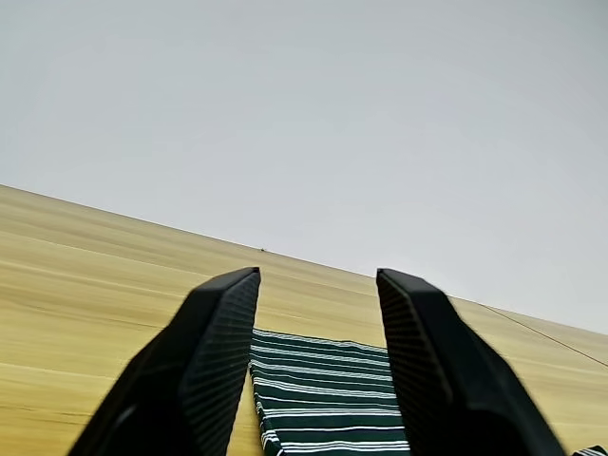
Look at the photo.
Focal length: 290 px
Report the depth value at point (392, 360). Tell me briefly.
The distance between the lens and point (392, 360) is 82 mm.
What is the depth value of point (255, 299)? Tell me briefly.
The depth of point (255, 299) is 96 mm.
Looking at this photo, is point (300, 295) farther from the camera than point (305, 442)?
yes
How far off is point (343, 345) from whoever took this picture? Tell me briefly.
In camera coordinates, point (343, 345) has a depth of 432 mm.
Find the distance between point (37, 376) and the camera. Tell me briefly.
Relative to the camera, point (37, 376) sits at a depth of 215 mm.
